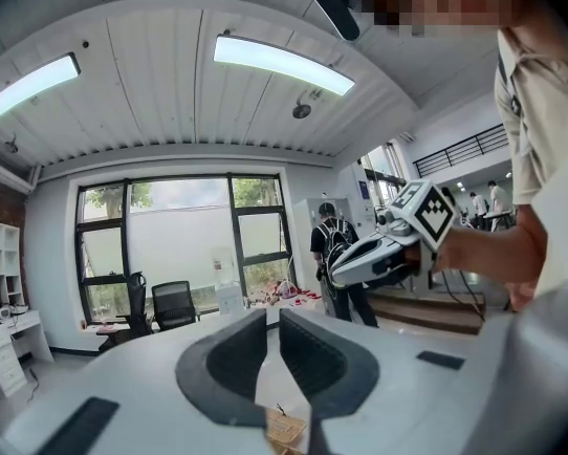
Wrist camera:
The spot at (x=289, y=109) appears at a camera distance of 5.8 feet.
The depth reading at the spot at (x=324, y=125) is 7.1 feet.
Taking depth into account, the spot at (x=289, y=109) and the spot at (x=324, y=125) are 2.2 feet apart.
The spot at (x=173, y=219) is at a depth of 6.8 feet.
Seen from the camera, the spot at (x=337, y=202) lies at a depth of 8.3 feet.
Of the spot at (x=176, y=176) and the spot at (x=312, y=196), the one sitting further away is the spot at (x=312, y=196).
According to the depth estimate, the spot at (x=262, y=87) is 4.5 feet from the camera.
